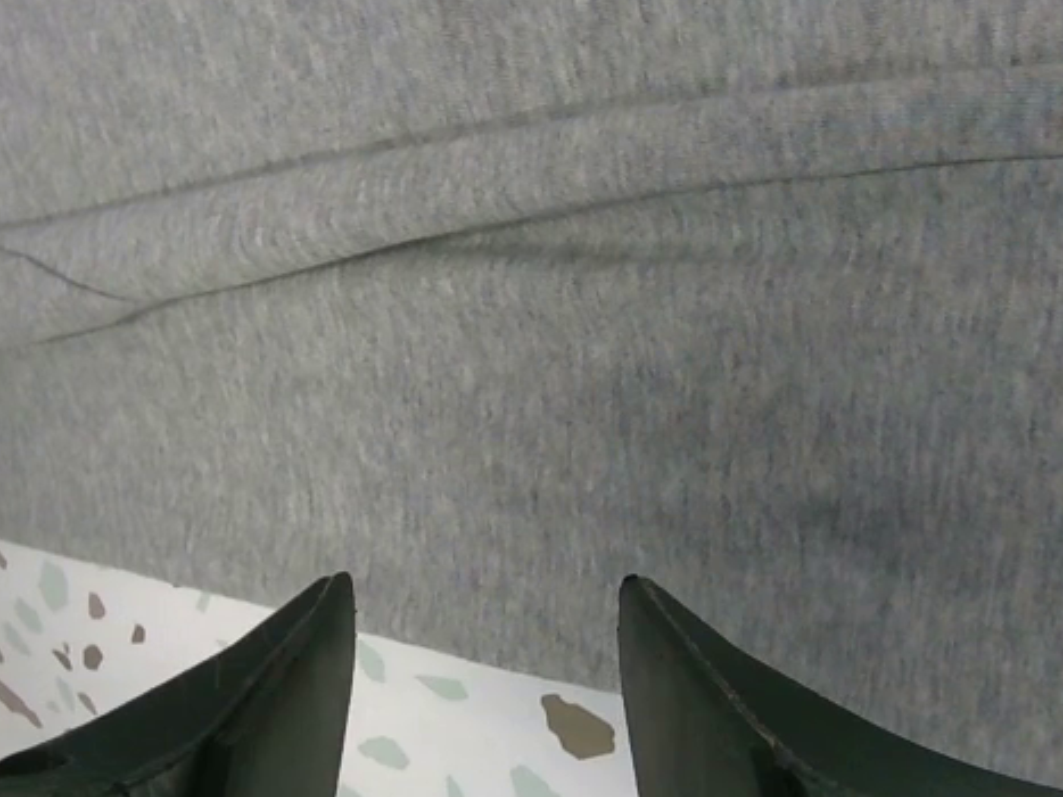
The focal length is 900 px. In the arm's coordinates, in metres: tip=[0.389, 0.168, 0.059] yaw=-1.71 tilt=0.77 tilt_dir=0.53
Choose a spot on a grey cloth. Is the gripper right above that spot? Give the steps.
Grey cloth: at (497, 274)
Going straight down, the gripper lands at: (599, 521)
Offset right in the image ~ -0.023 m
Offset up in the image ~ 0.050 m
Image right, in the arm's axes = (cos(yaw), sin(yaw)) = (cos(-1.71), sin(-1.71)) = (-0.139, -0.990)
Image up, in the arm's axes = (-sin(yaw), cos(yaw)) = (0.990, -0.139)
Move = offset right * image right + offset up * image up = -0.023 * (-0.139, -0.990) + 0.050 * (0.990, -0.139) = (0.053, 0.016) m
New position = tip + move = (0.389, 0.168) + (0.053, 0.016) = (0.442, 0.184) m
Distance to move = sqrt(0.053**2 + 0.016**2) = 0.055 m
Lined up (within 0.02 m)? 0.055 >= 0.02, so no
